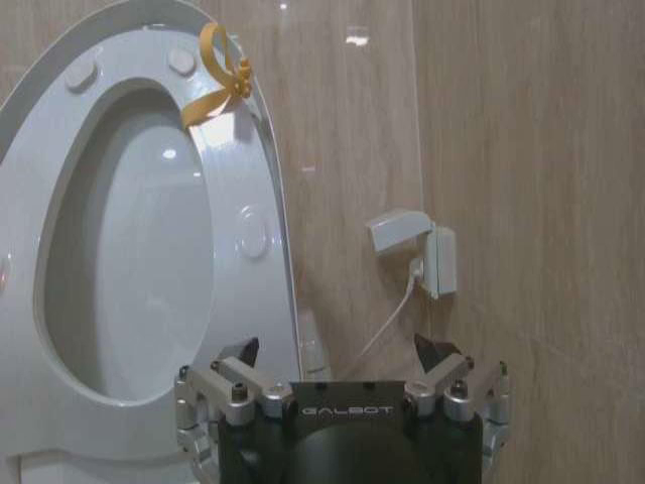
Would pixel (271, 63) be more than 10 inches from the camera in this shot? yep
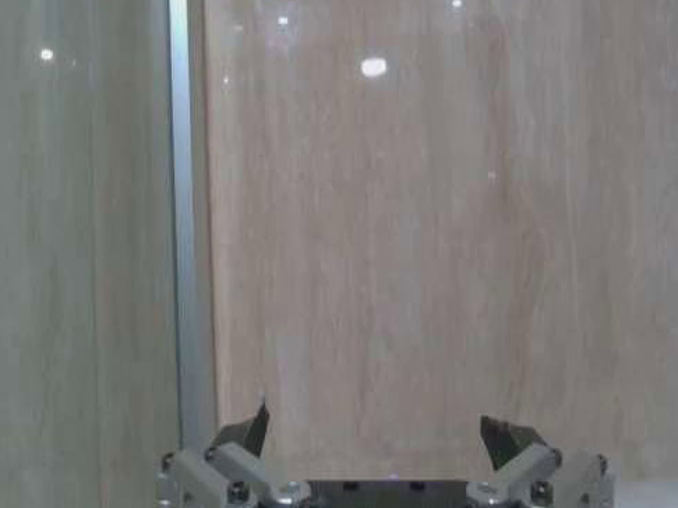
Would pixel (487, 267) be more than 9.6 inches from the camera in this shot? yep
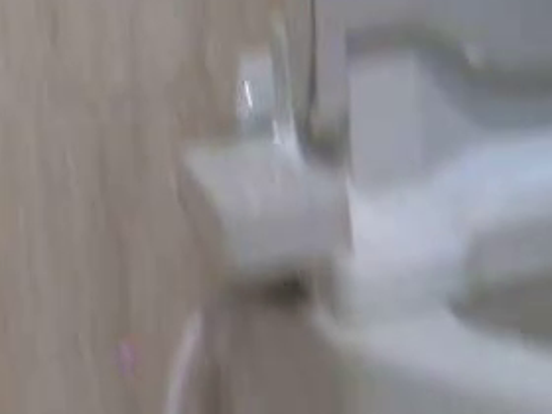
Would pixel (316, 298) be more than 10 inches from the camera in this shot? yep
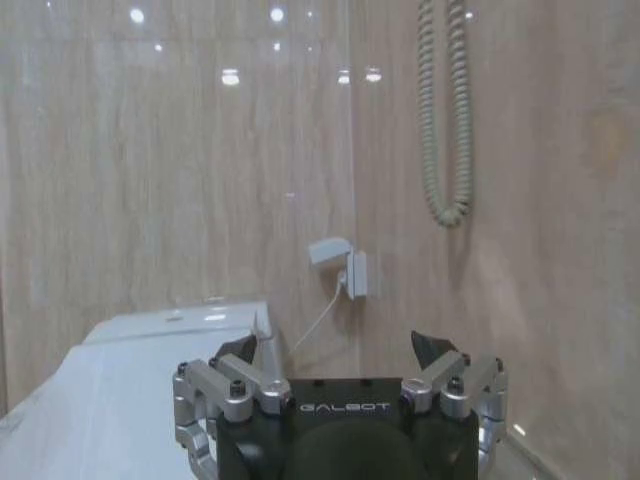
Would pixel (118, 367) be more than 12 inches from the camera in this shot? yep
